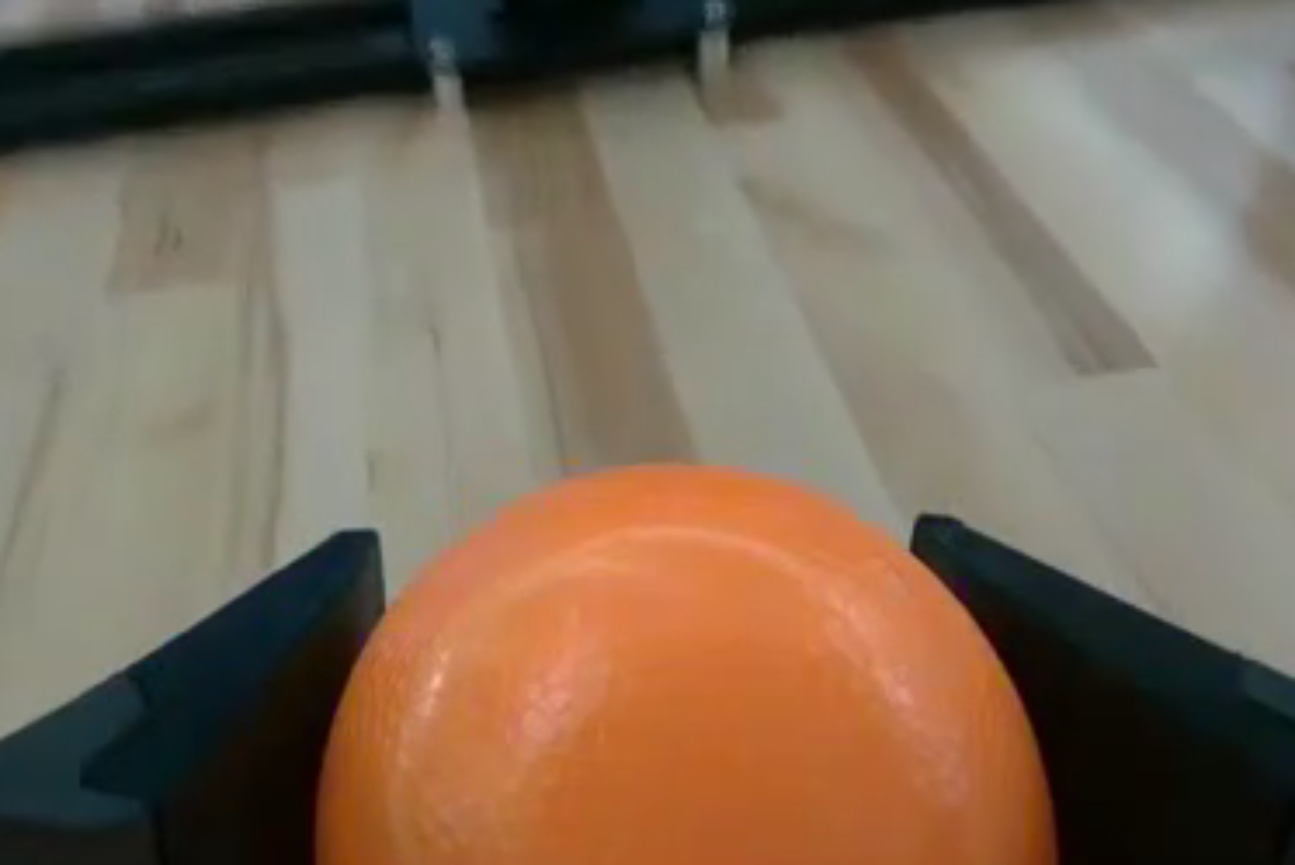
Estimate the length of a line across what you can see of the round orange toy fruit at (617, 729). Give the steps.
True span ≈ 4.8 cm
Edges: (335, 729), (1029, 729)
Apparent span = 1029 − 335 = 694 px
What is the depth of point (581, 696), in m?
0.07
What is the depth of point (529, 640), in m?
0.07
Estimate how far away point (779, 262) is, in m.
0.36
